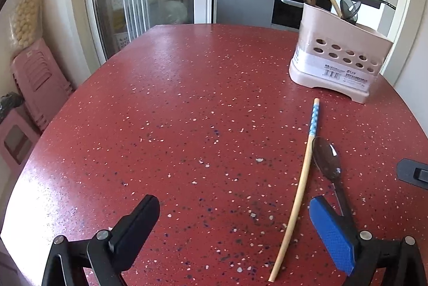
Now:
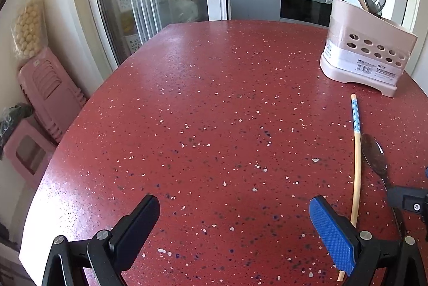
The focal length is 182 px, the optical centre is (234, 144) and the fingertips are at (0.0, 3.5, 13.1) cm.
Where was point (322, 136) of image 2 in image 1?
[272, 138]
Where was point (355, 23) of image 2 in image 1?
[323, 28]
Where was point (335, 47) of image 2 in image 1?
[302, 51]
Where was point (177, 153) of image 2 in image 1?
[138, 147]
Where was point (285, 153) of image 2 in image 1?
[230, 151]
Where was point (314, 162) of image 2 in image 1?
[258, 162]
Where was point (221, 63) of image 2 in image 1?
[191, 65]
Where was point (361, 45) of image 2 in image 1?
[328, 50]
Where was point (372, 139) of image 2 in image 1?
[326, 143]
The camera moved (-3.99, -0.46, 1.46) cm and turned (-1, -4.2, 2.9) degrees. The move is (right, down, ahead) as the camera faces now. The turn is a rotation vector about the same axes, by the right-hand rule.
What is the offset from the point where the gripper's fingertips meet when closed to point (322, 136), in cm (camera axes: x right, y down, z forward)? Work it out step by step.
Same point in image 1: (272, 138)
Lens distortion: too large to triangulate
Depth: about 18.1 cm
Right of the camera: about 9.6 cm
Down from the camera: about -0.8 cm
From the fingertips = (right, down, depth) - fingertips = (9.6, -0.8, 18.1) - (0.0, 3.5, 13.1) = (9.6, -4.3, 5.0) cm
Between the fingers? no
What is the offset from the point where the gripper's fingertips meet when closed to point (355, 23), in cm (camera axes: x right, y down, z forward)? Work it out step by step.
Same point in image 1: (323, 28)
Lens distortion: too large to triangulate
Depth: about 16.8 cm
Right of the camera: about 17.0 cm
Down from the camera: about -16.9 cm
From the fingertips = (right, down, depth) - fingertips = (17.0, -16.9, 16.8) - (0.0, 3.5, 13.1) = (17.0, -20.4, 3.7) cm
Between the fingers? no
